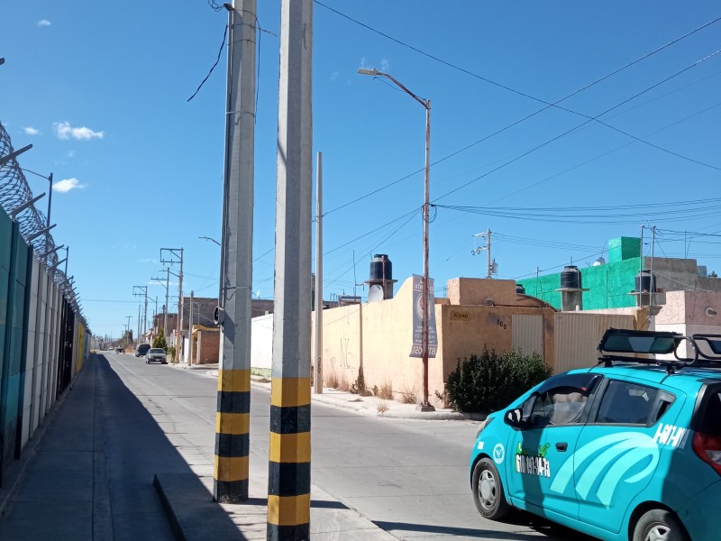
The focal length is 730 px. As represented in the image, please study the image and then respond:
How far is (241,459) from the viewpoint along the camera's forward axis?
7.72 meters

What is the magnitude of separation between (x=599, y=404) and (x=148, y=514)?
5031 millimetres

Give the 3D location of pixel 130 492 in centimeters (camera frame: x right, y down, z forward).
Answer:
(-292, 281, 919)

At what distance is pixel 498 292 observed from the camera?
73.2ft

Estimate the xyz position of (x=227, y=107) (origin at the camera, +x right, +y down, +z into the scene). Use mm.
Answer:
(-1503, -1839, 8203)

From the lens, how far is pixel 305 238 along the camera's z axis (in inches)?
219

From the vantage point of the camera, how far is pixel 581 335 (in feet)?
77.0

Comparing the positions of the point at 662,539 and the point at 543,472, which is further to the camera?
the point at 543,472

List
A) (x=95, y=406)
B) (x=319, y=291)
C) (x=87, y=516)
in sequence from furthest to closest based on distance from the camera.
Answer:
(x=319, y=291)
(x=95, y=406)
(x=87, y=516)

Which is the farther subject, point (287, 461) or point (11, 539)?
point (11, 539)

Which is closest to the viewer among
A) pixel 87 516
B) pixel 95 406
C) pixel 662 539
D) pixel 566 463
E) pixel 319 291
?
pixel 662 539

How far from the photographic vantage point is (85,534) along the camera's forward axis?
23.5 feet

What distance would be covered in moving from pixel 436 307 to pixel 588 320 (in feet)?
18.5

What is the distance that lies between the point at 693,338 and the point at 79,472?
834 cm

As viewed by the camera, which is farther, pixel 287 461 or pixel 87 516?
pixel 87 516

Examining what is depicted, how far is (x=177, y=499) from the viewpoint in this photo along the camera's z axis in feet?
25.8

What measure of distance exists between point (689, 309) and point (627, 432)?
23.3m

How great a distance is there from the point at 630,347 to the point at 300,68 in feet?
13.0

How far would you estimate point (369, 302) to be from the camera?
28656 millimetres

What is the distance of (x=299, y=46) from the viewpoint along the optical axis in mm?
5680

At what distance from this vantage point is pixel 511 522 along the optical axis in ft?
24.9

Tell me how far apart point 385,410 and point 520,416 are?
13677 millimetres

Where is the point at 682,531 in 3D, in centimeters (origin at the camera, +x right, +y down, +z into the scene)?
(224, 181, 504)
